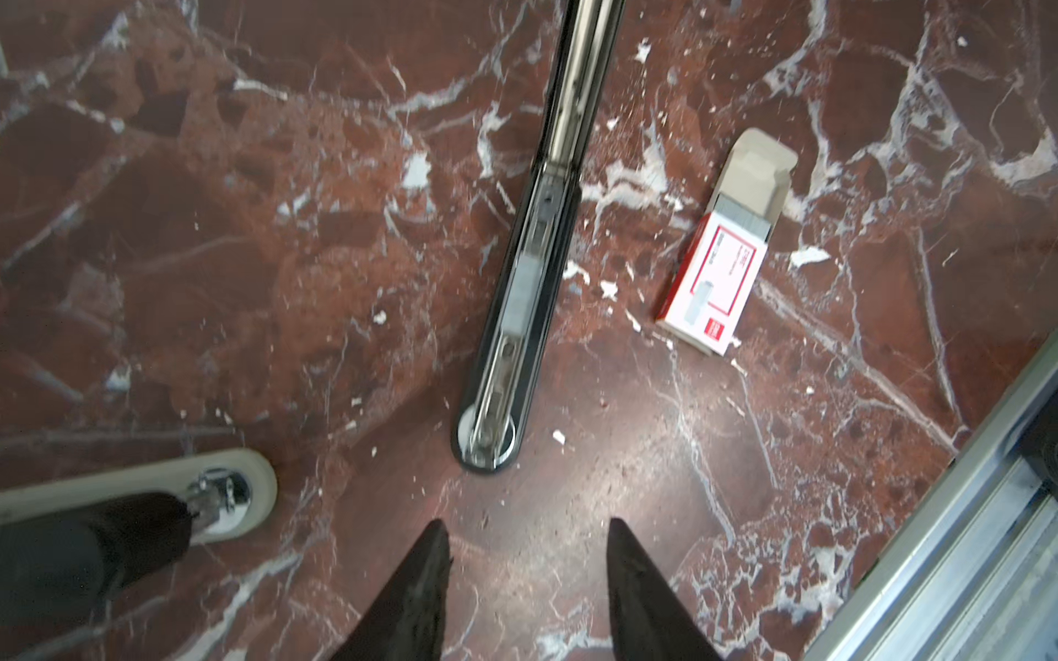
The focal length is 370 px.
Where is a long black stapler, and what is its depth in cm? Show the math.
Pixel: (514, 297)
Edges: (516, 226), (570, 241)
Size in the image = √((570 − 516)² + (241 − 226)²) = 56 px
True size ≈ 2.7 cm
Distance = focal length × true size / size in the image = 370 × 2.7 / 56 = 17.8 cm
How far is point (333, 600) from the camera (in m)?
0.183
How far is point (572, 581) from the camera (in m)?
0.198
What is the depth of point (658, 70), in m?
0.232
